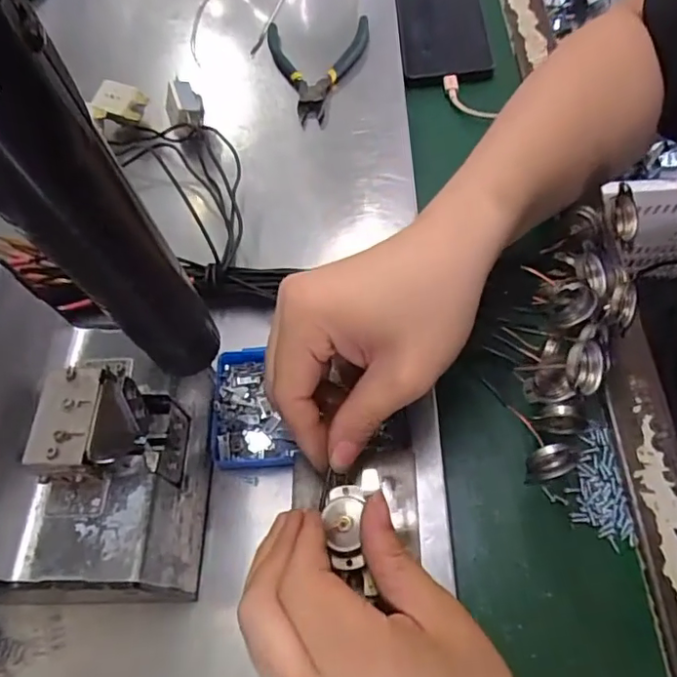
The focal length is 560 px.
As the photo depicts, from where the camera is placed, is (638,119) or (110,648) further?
(638,119)

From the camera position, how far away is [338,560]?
0.823ft

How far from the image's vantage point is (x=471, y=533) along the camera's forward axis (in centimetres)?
31.5

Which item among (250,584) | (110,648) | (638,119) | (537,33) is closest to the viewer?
(250,584)

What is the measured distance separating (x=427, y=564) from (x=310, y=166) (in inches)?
11.68

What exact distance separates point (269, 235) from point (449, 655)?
315mm

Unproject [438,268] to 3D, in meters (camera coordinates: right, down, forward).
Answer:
(0.045, -0.031, 0.255)

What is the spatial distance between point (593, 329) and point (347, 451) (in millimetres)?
142

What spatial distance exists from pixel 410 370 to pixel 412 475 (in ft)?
0.230

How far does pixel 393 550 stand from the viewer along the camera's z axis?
0.237 m

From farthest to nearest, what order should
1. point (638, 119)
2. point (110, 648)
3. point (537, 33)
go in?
point (537, 33)
point (638, 119)
point (110, 648)

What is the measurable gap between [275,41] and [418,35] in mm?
129

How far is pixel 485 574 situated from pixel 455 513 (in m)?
0.034

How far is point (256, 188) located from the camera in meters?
0.429

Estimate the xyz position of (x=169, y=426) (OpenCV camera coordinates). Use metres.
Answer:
(-0.081, 0.042, 0.271)

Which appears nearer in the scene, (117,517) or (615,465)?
(117,517)

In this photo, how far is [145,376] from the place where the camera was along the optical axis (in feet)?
0.890

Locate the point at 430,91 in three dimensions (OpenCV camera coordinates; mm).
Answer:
(82, -219, 497)

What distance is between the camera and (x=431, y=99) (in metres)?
0.500

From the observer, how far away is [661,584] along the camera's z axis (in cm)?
29.7

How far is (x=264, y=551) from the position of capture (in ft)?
0.802

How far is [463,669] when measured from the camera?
21.2 centimetres
